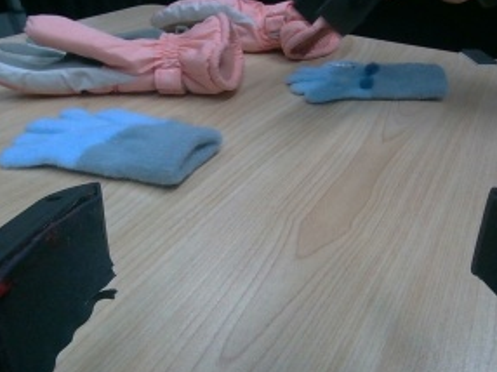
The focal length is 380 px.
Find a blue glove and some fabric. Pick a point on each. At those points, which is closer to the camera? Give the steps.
Blue glove: pixel (337, 80), depth ≈ 33.3 cm
Fabric: pixel (190, 61), depth ≈ 29.1 cm
Depths: 29.1 < 33.3
Closer: fabric
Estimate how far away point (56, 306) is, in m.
0.071
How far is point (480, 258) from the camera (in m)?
0.089
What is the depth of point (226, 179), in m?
0.223
